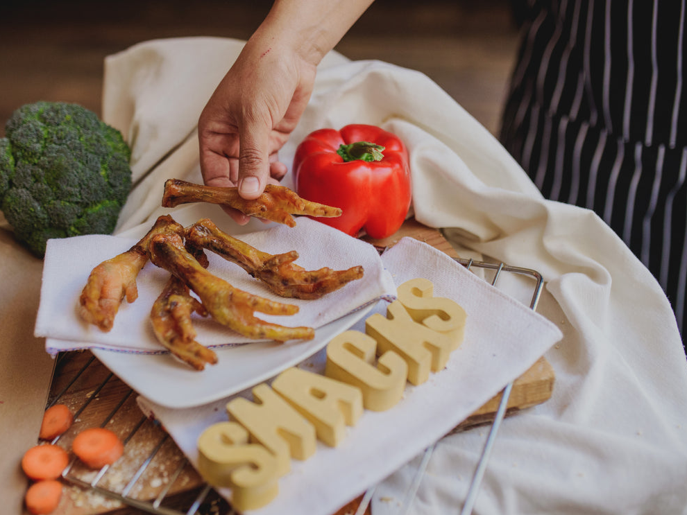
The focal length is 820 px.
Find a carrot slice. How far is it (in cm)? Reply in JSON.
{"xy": [97, 447], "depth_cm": 48.7}
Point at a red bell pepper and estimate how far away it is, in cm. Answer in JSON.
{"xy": [356, 178], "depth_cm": 63.7}
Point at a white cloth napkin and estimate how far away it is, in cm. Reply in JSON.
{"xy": [209, 332], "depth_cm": 52.4}
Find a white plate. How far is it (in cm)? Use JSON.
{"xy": [231, 360], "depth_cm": 51.0}
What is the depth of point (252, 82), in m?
0.610
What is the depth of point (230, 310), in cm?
51.5
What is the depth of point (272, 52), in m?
0.621
